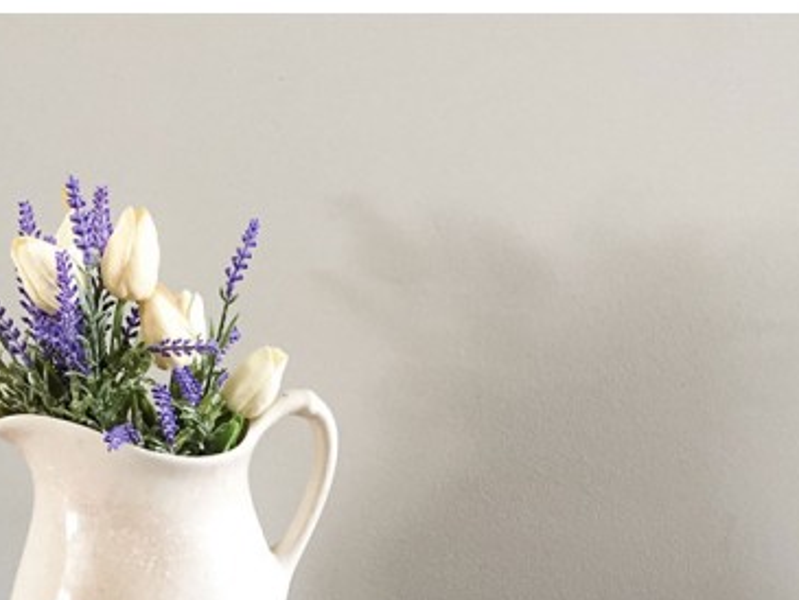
Operator: How far away from the viewer does the floral arrangement sit, in m? Return JSON.
Robot: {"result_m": 1.47}
Operator: What's the distance to the lavender sprig located at [62, 322] from the camera position, in m? Return JSON.
Robot: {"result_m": 1.43}
